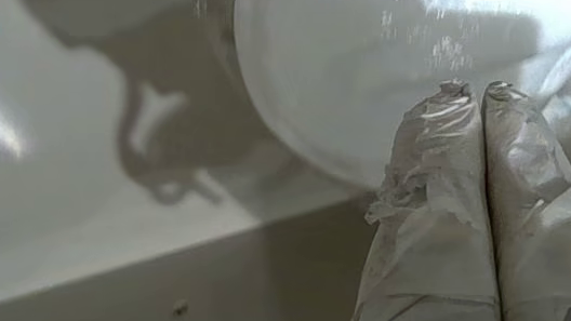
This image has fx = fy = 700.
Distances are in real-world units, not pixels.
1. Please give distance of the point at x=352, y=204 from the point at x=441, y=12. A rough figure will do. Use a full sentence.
The straight-line distance between the point at x=352, y=204 and the point at x=441, y=12 is 14cm.
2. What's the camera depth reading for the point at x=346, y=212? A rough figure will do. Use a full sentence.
From where the picture was taken, the point at x=346, y=212 is about 32cm away.
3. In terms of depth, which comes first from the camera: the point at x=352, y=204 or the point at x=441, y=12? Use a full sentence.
When the point at x=352, y=204 and the point at x=441, y=12 are compared by distance to the camera, the closer is the point at x=441, y=12.
